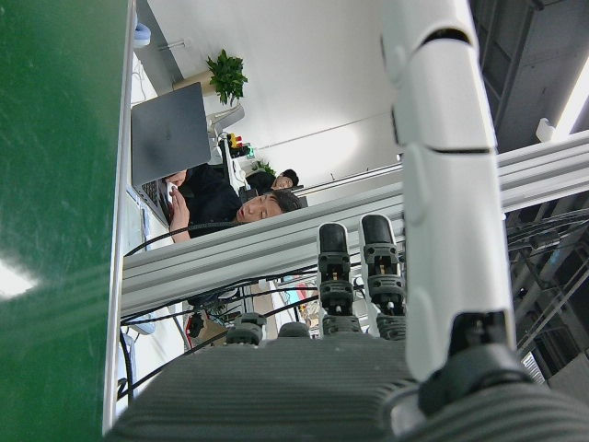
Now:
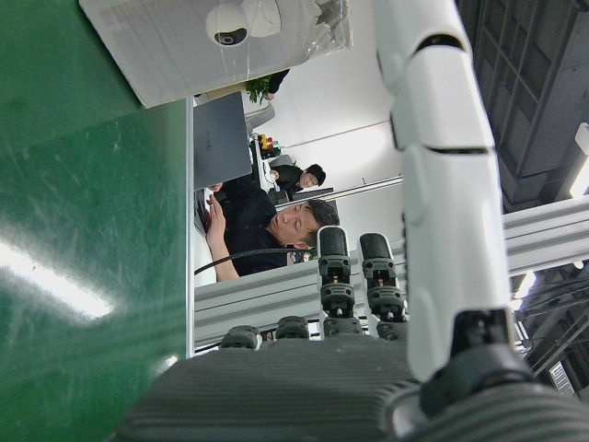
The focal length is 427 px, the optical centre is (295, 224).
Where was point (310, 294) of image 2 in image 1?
[248, 254]
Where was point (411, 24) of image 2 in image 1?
moved
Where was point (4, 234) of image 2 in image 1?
out of view
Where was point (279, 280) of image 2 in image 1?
[218, 242]
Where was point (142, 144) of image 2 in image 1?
[60, 91]
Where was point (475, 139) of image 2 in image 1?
on the gripper
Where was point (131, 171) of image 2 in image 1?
[44, 112]
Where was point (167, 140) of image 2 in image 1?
[94, 98]
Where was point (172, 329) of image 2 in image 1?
[91, 266]
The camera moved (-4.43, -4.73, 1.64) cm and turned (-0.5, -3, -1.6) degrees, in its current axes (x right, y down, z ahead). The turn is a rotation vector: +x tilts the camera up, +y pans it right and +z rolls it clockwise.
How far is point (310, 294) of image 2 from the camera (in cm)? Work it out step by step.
In image 1: (248, 254)
Lens distortion: small
With the camera's turn undone = (248, 254) rotated by (0.5, 3, 1.6) degrees = (270, 249)
Parallax in y = 249 − 294 = -45 px
Pixels from centre = 249 − 224 = 25 px
Depth = (focal length × move down − pixels from centre × move ahead) ÷ parallax = (427 × (-4.73) − 25 × 1.64) ÷ (-45) = (-2019.71 − 41) ÷ (-45) = -2060.71 ÷ (-45) = 45.8 cm
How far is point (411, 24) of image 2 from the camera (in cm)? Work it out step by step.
In image 1: it moved, so can't triangulate
Depth ≈ 7.9 cm
